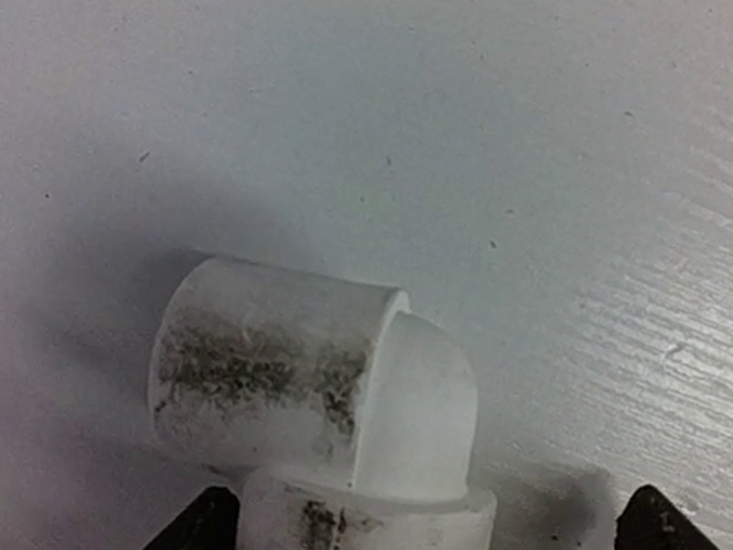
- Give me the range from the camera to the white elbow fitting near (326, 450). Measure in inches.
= 3.0
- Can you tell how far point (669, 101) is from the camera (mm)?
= 106
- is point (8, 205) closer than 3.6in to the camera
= no
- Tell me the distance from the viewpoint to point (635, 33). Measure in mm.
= 108
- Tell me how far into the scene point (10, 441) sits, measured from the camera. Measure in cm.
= 12.1
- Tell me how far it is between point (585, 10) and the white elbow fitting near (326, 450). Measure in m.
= 0.095
